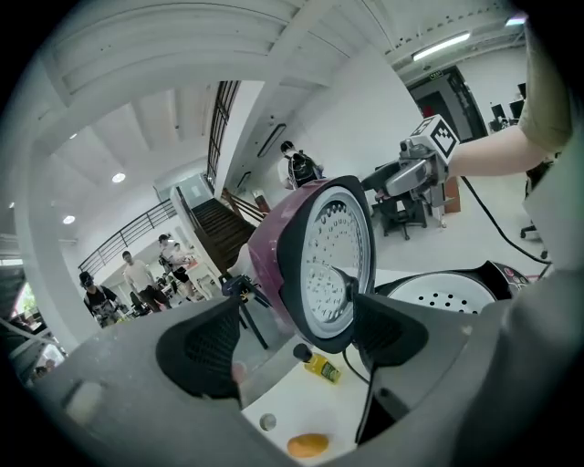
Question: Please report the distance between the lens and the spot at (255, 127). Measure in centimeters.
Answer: It's roughly 234.0 centimeters from the lens.

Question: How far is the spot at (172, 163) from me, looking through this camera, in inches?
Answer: 170.3 inches from the camera.

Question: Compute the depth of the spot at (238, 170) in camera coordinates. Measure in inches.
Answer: It's roughly 154.0 inches from the lens.

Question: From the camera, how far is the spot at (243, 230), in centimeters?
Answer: Roughly 397.1 centimeters.

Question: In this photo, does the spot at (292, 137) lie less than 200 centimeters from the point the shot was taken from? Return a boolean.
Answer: false

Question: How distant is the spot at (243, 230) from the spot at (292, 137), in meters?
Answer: Estimated: 2.854 meters.

